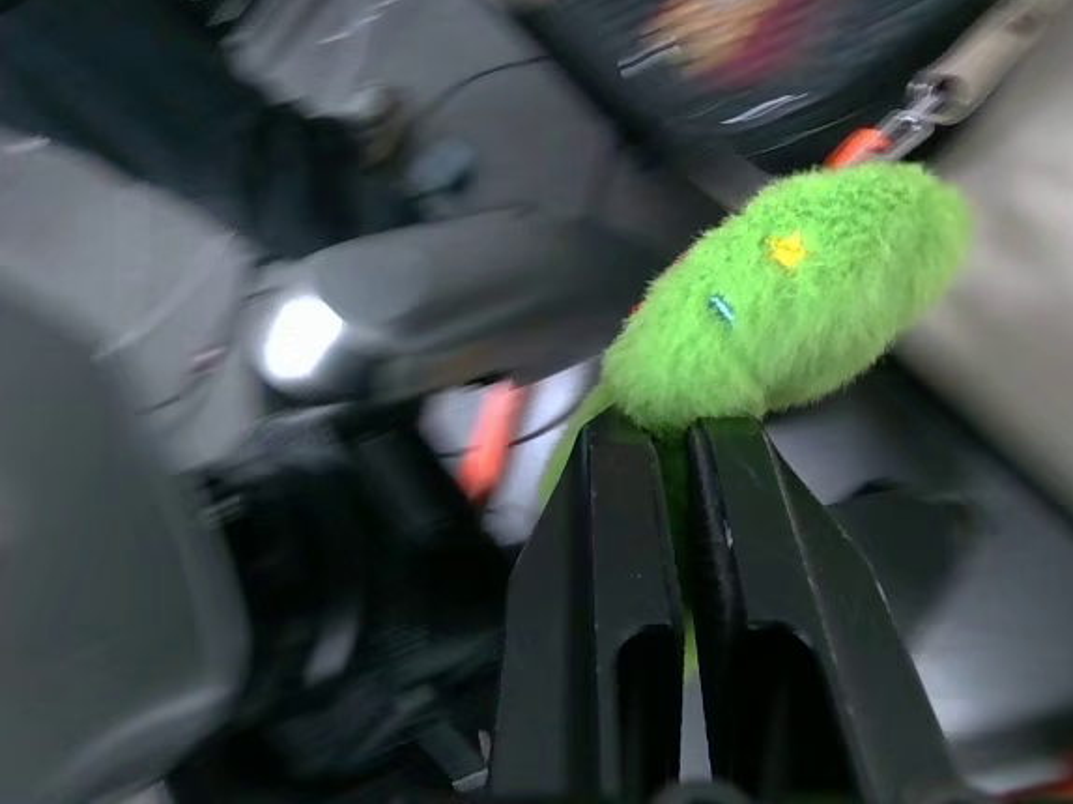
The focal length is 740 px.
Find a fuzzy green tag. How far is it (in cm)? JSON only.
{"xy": [797, 309], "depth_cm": 8.3}
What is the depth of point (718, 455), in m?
0.075
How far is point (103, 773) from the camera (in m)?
0.123
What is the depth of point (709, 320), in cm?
8.4
